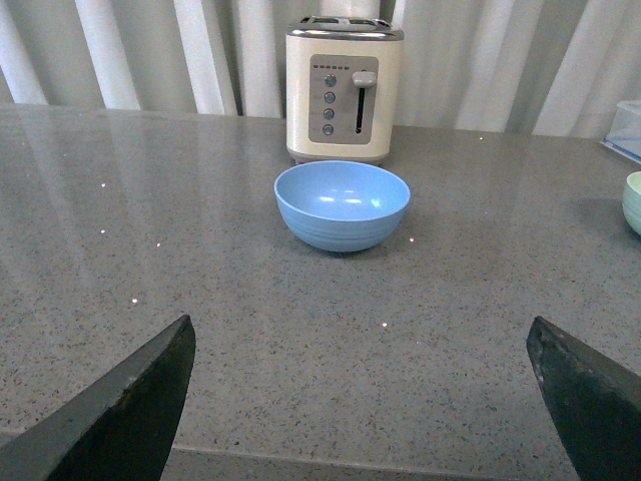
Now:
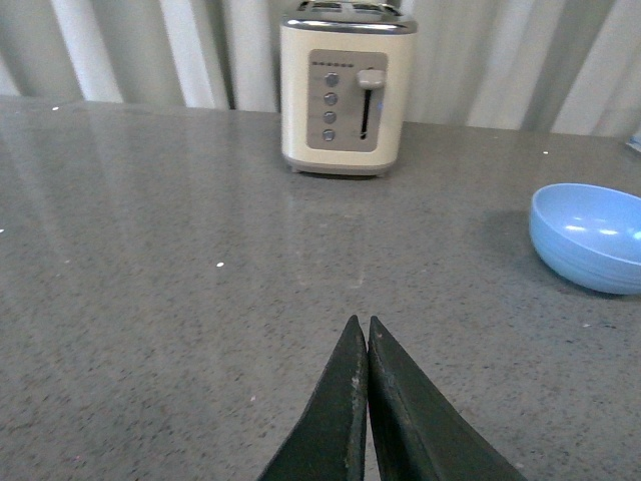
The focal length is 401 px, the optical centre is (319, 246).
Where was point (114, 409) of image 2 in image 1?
[151, 333]
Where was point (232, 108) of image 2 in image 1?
[241, 115]
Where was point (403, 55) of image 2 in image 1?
[392, 59]
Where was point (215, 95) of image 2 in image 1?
[225, 103]
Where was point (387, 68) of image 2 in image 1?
[378, 70]
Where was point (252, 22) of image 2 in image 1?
[260, 36]
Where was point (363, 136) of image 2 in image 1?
[358, 131]
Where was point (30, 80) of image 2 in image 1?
[56, 90]
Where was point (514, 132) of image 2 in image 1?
[498, 134]
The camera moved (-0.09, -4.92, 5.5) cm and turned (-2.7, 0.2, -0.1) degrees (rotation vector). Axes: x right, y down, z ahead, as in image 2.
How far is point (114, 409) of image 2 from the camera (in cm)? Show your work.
Same point in image 1: (151, 333)
Lens distortion: small
With the camera's turn undone = (151, 333) rotated by (2.7, -0.2, 0.1) degrees = (151, 313)
Shift in y = 313 - 409 = -96 px
Pixels from centre = 313 - 246 = 67 px
Depth = (focal length * move down - pixels from centre * move ahead) / shift = (401 * (-4.92) - 67 * 5.5) / (-96) = (-1972.92 - 368.5) / (-96) = -2341.42 / (-96) = 24.4 cm
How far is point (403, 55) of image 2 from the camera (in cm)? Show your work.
Same point in image 1: (392, 59)
Lens distortion: small
With the camera's turn undone = (392, 59) rotated by (2.7, -0.2, 0.1) degrees = (393, 36)
Shift in y = 36 - 55 = -19 px
Pixels from centre = 36 - 246 = -210 px
Depth = (focal length * move down - pixels from centre * move ahead) / shift = (401 * (-4.92) - (-210) * 5.5) / (-19) = (-1972.92 - (-1155)) / (-19) = -817.92 / (-19) = 43.0 cm
